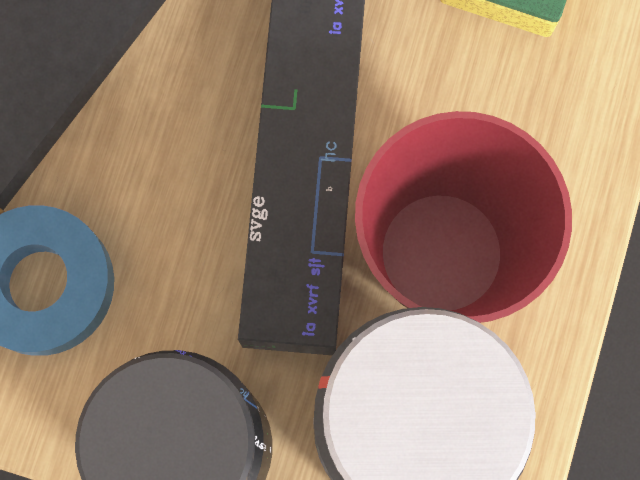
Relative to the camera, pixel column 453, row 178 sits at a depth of 55.1 cm.
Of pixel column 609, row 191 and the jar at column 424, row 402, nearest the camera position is the jar at column 424, row 402.
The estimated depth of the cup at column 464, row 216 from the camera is 57.0 cm.
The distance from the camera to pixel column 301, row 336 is 52.4 cm.
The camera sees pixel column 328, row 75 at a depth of 54.7 cm.
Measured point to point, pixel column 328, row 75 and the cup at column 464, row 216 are 9.6 cm apart.
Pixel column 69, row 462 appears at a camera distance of 55.1 cm.
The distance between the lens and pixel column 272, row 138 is 54.1 cm.
